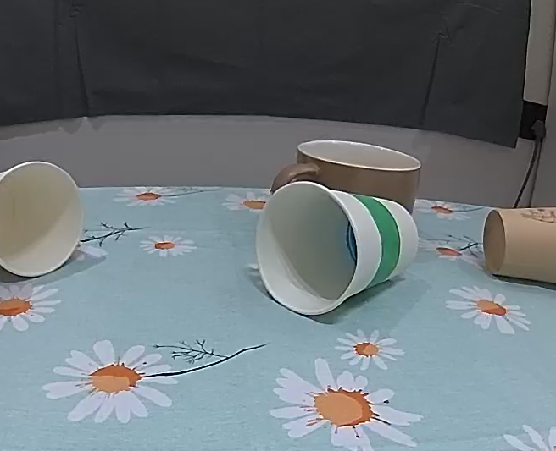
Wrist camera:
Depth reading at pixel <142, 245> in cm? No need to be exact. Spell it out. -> Thirty-eight centimetres
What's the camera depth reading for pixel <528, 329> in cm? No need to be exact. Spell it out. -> Thirty-one centimetres
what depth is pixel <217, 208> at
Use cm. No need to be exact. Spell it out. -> Forty-seven centimetres
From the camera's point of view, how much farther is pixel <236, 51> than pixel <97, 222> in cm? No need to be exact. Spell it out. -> Fifty-six centimetres
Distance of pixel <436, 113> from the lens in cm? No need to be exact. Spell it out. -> One hundred seven centimetres
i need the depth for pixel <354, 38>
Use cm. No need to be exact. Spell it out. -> One hundred centimetres
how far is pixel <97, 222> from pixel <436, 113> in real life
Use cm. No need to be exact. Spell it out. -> Eighty-five centimetres
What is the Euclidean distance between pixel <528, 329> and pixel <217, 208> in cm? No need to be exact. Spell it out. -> Twenty-eight centimetres
